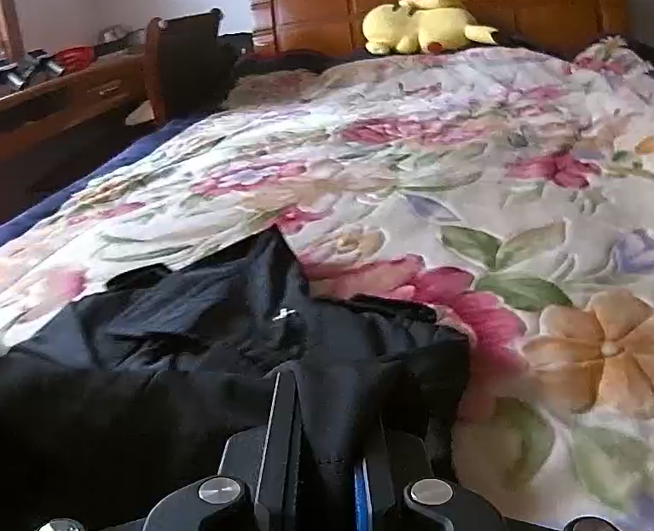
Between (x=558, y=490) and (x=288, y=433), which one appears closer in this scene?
(x=288, y=433)

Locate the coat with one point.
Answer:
(175, 349)

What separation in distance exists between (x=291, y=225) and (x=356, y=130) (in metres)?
0.513

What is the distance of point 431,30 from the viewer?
63.74 inches

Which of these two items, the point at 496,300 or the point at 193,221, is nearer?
the point at 496,300

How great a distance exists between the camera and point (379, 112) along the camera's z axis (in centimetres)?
127.9

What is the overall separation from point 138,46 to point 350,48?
1043 millimetres

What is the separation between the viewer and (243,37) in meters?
2.042

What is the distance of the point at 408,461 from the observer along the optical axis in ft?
0.285

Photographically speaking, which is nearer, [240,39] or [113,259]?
[113,259]

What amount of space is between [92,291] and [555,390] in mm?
550

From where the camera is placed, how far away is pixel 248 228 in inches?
28.95

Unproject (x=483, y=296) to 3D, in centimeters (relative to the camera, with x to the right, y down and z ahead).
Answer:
(15.0, 3.0, 48.9)

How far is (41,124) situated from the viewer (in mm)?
1555

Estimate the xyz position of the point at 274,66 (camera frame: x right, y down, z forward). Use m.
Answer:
(-0.193, -0.727, 1.832)

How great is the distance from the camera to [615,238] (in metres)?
0.531

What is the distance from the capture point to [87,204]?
97.6 centimetres

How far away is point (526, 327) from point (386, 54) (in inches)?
58.25
